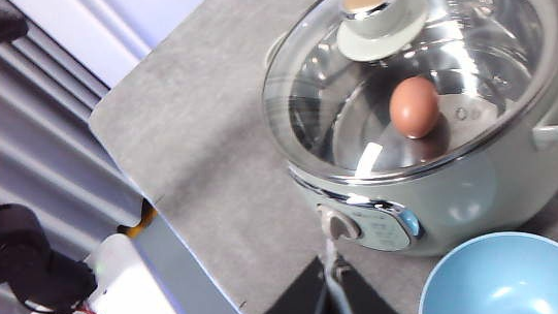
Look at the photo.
Input: Along the image's horizontal axis, which side of the brown egg located at 414,107 do the jaws fall on?
Output: left
Input: one word, left or right: which side of the brown egg located at 414,107 is the plate located at 518,304 on in the picture?
Output: right
Input: Does the steamer located at 477,189 lie to the right of the claw here? Answer yes or no.
Output: yes
Input: Up or down in the image: which way must the steamer located at 477,189 move to reach the plate located at 518,304?
Output: down
Input: In the image, should the brown egg located at 414,107 move up or down to reach the steamer located at 477,189?
Output: down
